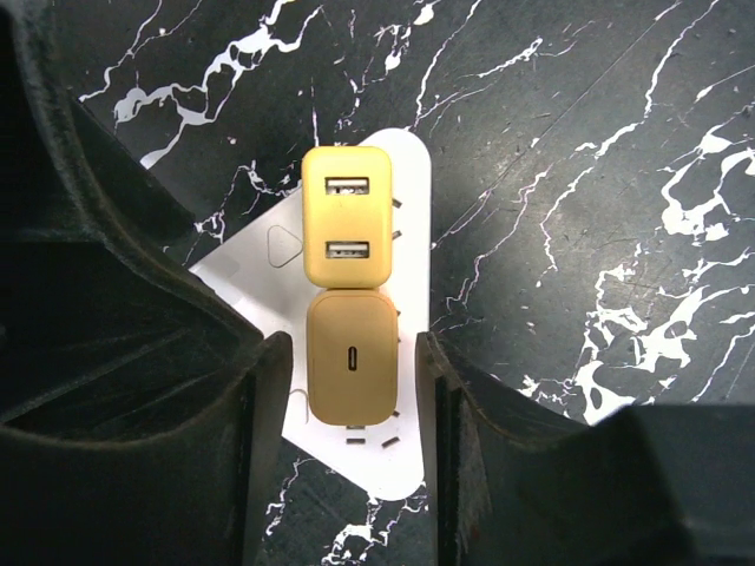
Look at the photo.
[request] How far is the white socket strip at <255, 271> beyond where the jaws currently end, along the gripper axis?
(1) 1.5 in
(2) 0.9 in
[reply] 1
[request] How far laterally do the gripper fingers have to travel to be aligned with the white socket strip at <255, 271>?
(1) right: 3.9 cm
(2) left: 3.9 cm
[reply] 2
